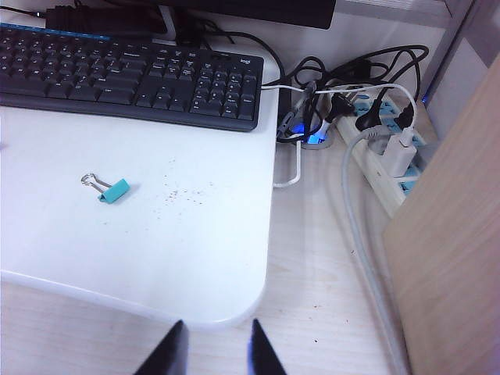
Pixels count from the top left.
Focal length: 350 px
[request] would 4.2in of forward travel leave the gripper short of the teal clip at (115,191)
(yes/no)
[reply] yes
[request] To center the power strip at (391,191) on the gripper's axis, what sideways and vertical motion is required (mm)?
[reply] Move the gripper 168mm right and 148mm down.
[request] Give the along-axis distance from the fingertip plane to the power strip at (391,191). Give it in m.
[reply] Roughly 0.306m ahead of the tips.
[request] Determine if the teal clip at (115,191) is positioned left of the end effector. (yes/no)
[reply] yes
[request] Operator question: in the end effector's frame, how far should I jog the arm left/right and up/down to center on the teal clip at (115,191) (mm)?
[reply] Move the gripper 127mm left and 97mm down.
